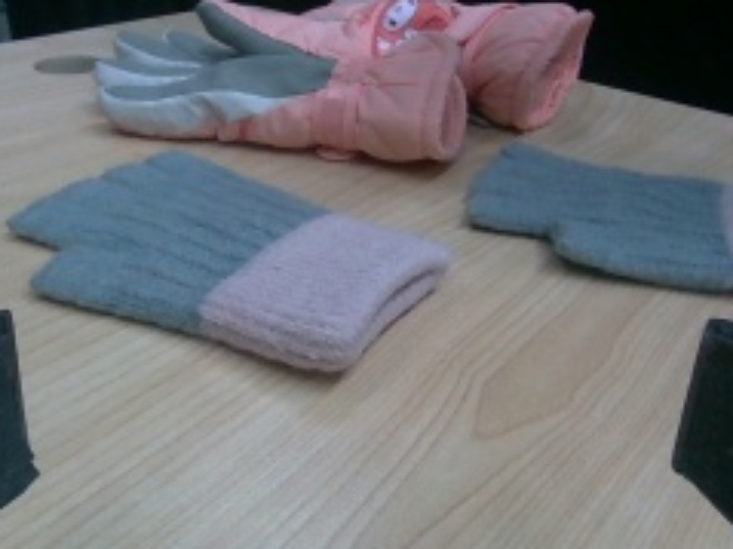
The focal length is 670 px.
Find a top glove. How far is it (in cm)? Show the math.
Location: (246, 90)
Edge pixels: (98, 82), (463, 100)
Apparent size = √((463 − 98)² + (100 − 82)²) = 365 px
Actual size ≈ 19.4 cm
Distance = focal length × actual size / apparent size = 670 × 19.4 / 365 = 35.6 cm
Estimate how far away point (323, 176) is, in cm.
32.0
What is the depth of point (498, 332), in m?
0.221
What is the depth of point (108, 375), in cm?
19.6
